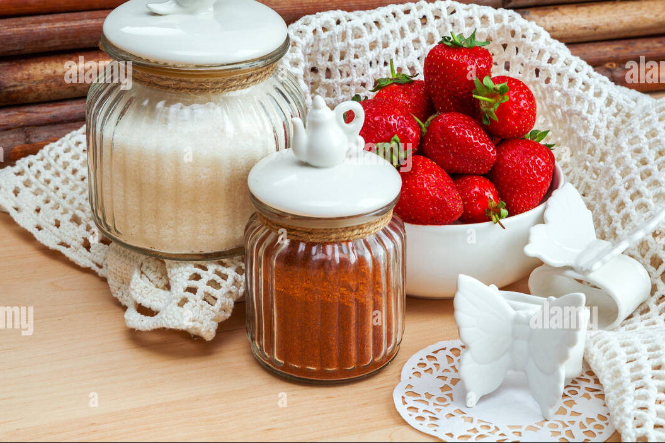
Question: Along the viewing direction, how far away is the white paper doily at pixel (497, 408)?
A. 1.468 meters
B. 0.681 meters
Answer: B.

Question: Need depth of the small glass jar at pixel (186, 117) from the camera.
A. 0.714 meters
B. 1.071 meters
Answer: A.

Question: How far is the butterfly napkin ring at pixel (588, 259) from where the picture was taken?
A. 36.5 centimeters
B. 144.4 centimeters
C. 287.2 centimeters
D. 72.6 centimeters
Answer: D.

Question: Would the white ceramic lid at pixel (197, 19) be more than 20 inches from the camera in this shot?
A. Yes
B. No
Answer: A.

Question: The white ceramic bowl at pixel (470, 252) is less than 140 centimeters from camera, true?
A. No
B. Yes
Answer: B.

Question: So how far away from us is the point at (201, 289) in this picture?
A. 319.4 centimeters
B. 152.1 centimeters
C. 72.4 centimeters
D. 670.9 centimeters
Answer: C.

